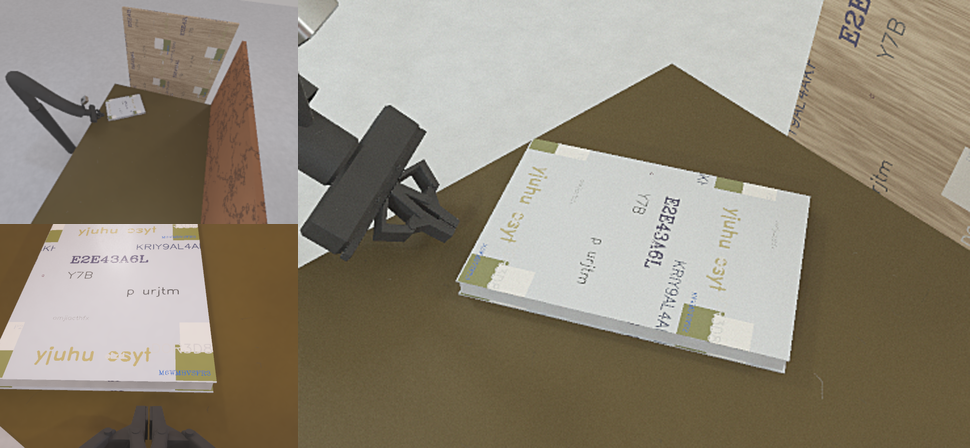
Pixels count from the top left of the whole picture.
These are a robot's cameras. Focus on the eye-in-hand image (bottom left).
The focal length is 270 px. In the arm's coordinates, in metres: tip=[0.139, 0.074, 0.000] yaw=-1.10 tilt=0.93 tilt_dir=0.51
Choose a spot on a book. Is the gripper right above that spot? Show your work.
Book: at (112, 313)
Spot straight below the gripper: (149, 422)
Offset right in the picture ≈ -0.032 m
Offset up in the picture ≈ 0.088 m
Picture right, in the arm's axes = (cos(yaw), sin(yaw)) = (cos(-1.10), sin(-1.10)) = (0.454, -0.891)
Picture up, in the arm's axes = (-sin(yaw), cos(yaw)) = (0.891, 0.454)
Move = offset right × picture right + offset up × picture up = -0.032 × (0.454, -0.891) + 0.088 × (0.891, 0.454) = (0.064, 0.068) m
Target = tip + move = (0.139, 0.074) + (0.064, 0.068) = (0.203, 0.142) m
Distance to move = √(0.064² + 0.068²) = 0.093 m
Lined up (within 0.02 m)? 0.093 ≥ 0.02, so no
